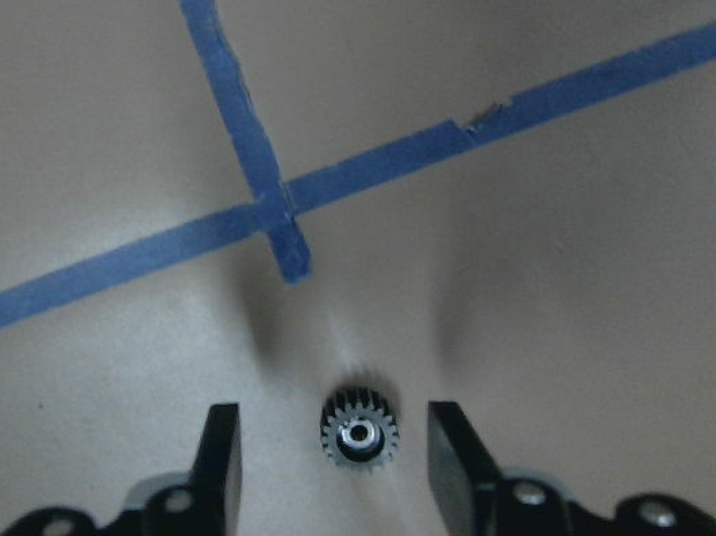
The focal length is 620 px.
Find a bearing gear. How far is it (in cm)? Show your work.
Pixel: (357, 424)
Edge pixels: (360, 388), (360, 469)
Size in the image = 469 - 388 = 81 px
Real size ≈ 2.3 cm
Distance from the camera = focal length * real size / size in the image = 620 * 2.3 / 81 = 17.6 cm
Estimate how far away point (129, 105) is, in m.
0.174
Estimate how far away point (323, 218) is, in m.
0.177
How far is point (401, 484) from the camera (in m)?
0.185
